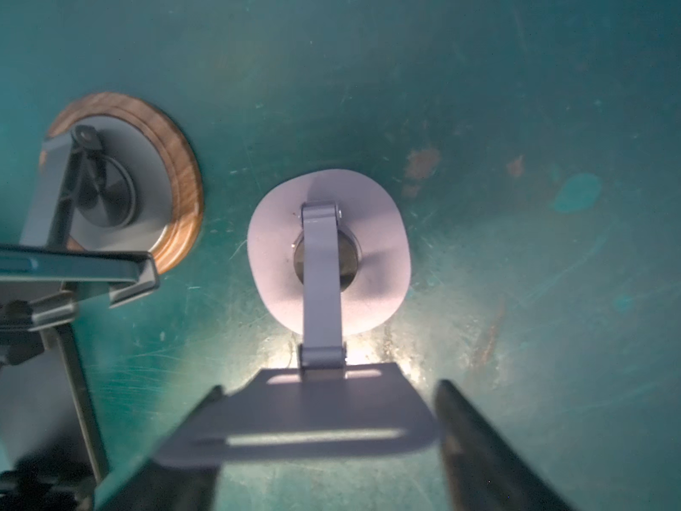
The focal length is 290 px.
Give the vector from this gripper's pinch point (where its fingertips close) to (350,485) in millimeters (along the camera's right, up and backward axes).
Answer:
(12, -87, -88)

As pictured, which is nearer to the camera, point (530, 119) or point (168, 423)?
point (530, 119)

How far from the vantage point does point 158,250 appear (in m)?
0.147

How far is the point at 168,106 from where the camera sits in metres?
0.137

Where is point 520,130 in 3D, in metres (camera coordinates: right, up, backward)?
(0.079, 0.052, -0.128)

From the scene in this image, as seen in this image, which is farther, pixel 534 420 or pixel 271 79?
pixel 534 420

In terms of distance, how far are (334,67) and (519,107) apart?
83mm

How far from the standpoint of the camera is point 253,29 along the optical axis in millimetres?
125

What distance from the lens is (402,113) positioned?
129 millimetres

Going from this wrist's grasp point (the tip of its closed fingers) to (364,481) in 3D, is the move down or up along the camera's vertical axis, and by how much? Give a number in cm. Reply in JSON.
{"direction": "down", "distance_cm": 8.3}

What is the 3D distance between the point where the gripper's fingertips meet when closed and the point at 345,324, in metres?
0.062

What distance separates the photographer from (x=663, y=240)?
13.5 centimetres

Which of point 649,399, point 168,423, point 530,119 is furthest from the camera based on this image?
point 168,423

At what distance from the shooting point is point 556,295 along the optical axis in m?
0.145

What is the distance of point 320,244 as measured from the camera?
0.112 meters

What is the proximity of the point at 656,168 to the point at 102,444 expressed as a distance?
13.46 inches

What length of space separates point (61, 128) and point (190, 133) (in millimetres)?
67

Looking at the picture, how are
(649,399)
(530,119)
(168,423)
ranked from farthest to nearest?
1. (168,423)
2. (649,399)
3. (530,119)

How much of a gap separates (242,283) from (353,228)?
0.224ft

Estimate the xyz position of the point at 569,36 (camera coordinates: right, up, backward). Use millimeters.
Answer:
(93, 84, -117)

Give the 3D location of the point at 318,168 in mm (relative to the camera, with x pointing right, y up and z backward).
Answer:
(-11, 41, -138)

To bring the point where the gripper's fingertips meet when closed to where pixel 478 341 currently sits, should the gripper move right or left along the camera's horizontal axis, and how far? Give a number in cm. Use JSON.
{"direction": "right", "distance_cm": 7.7}

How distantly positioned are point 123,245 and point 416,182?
0.154 m

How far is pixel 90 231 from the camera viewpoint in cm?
14.4

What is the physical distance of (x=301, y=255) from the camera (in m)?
0.147

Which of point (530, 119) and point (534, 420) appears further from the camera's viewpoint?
point (534, 420)

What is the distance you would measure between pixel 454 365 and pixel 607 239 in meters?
0.089
